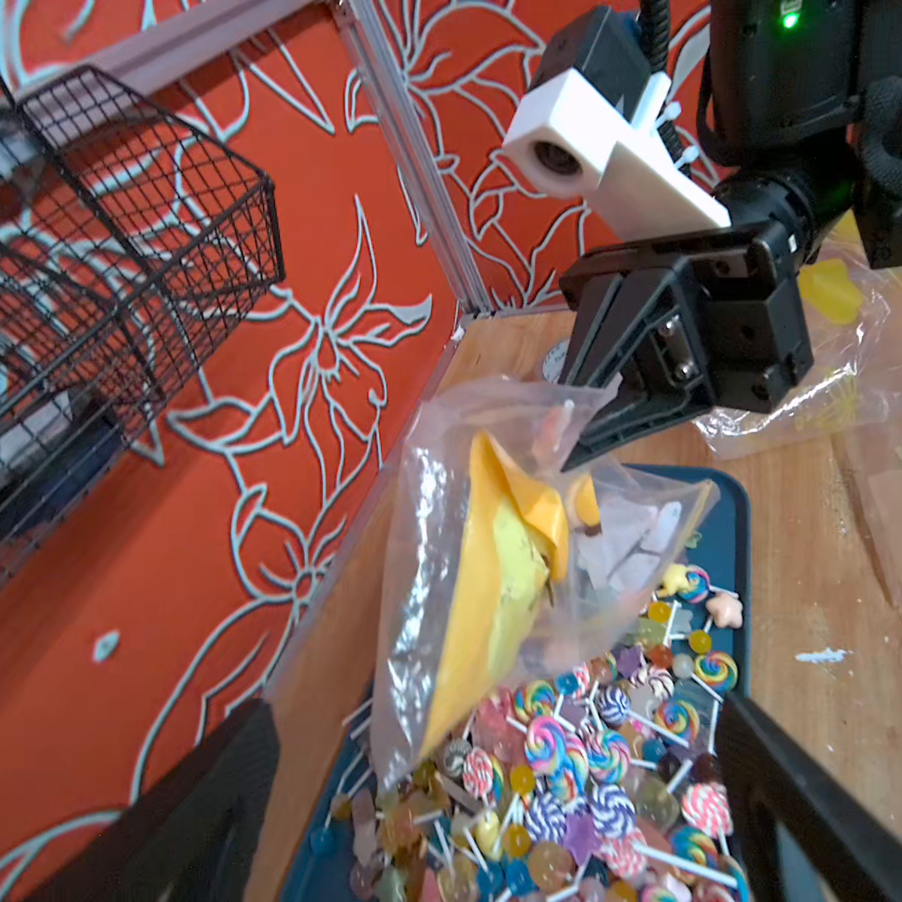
[INFO] remaining stroke from the jaw tips to the blue tray at pixel <724, 549> (mm): 243
[INFO] fingertip-to-ziploc bag at pixel <529, 552> distance (mm): 86
[INFO] the blue tray at pixel <724, 549> left/right from fingers (mm; count right as positive): +177
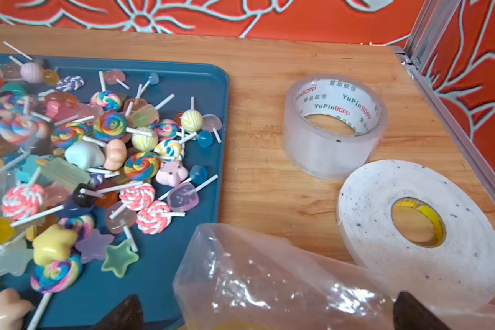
[INFO] remaining stroke from the jaw tips to the blue tray at pixel <79, 306> (mm): 40
[INFO] fingertip-to-lollipop at pixel <143, 164> distance (mm): 157
[INFO] the blue tray at pixel <79, 306> left/right from fingers (mm; positive means right): -117
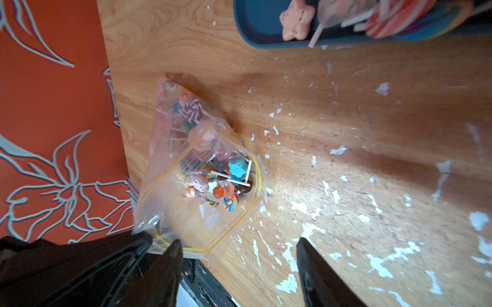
[INFO] remaining stroke from the jaw tips to the blue tray at pixel <257, 14> (mm): 116
[INFO] the blue tray at pixel <257, 14> left/right from fingers (mm; count right as positive): +12
